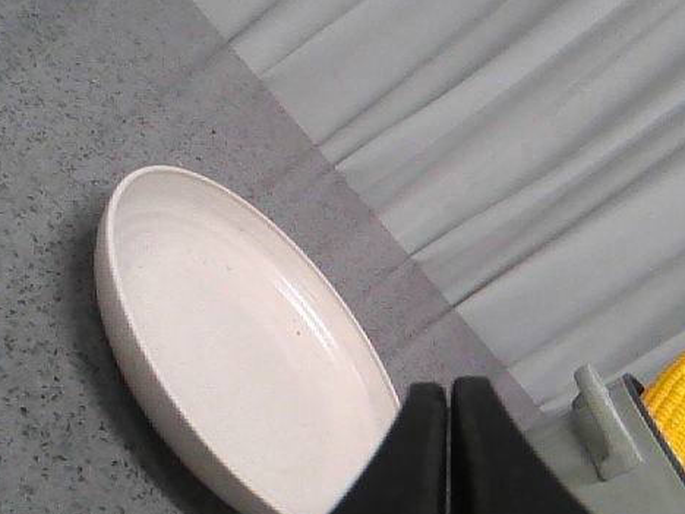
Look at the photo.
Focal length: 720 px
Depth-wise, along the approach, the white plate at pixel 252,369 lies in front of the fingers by 8 inches.
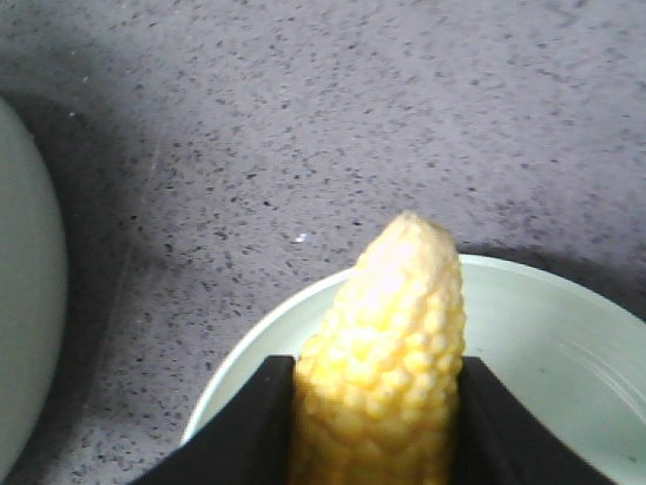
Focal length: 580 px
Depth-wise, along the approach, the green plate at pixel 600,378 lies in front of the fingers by 2 inches.
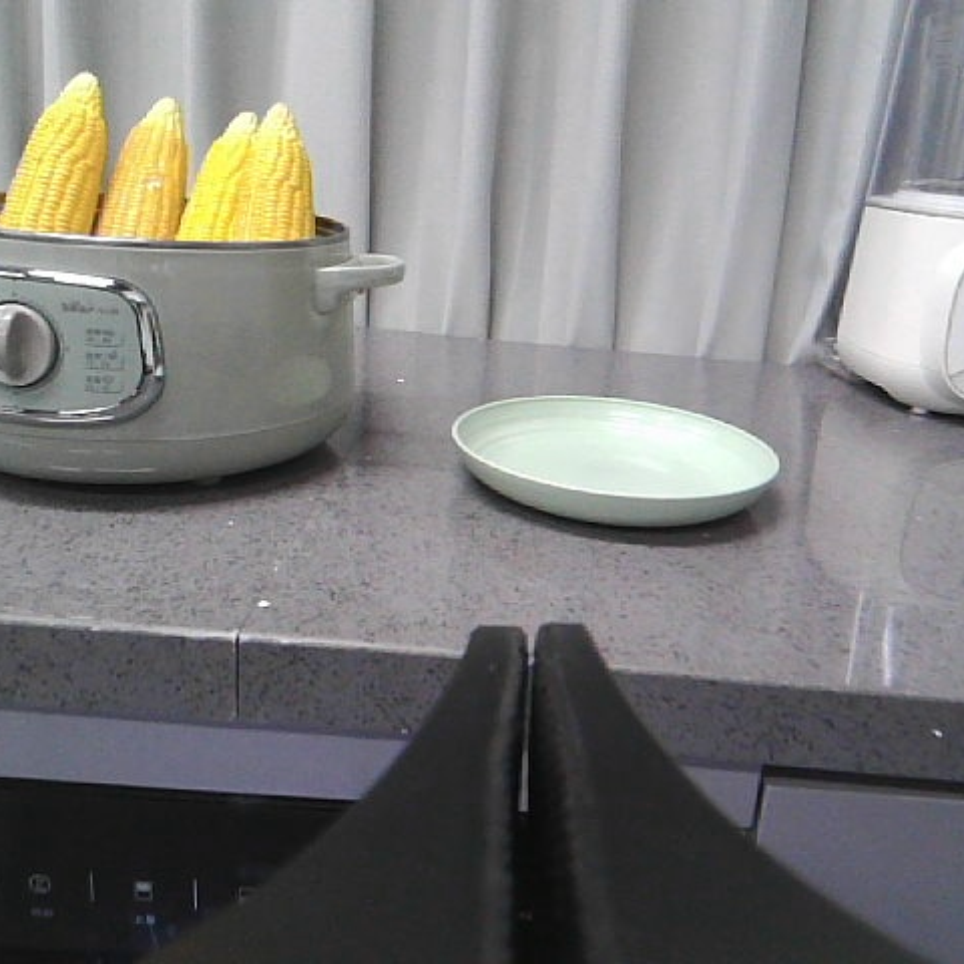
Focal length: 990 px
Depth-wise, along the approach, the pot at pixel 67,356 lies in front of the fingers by 14 inches.
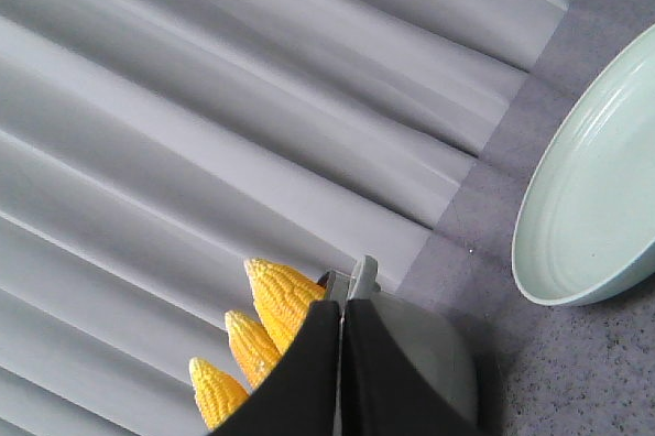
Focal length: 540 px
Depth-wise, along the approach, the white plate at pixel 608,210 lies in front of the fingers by 8 inches.
